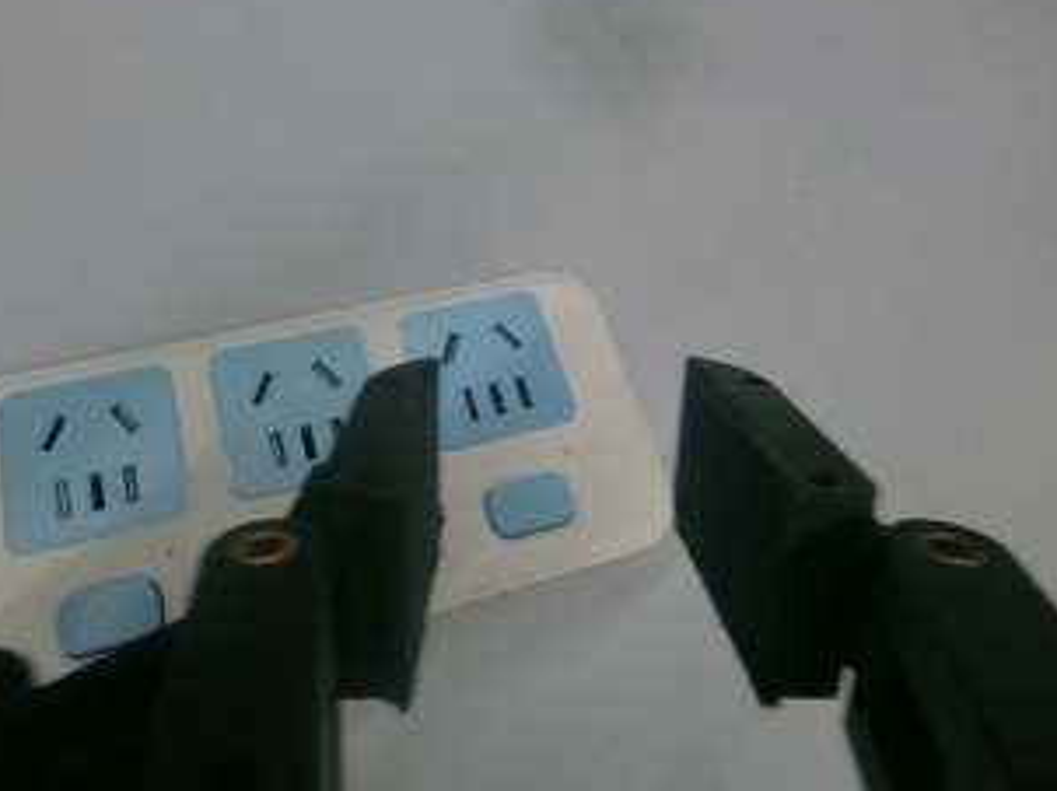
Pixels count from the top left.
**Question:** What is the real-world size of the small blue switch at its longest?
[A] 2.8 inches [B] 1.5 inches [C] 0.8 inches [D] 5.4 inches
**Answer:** C

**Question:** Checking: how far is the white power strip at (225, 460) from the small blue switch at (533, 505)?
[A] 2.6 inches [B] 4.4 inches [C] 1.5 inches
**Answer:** A

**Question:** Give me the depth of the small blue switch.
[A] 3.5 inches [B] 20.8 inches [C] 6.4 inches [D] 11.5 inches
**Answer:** C

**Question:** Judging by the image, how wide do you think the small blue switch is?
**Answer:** 0.5 inches

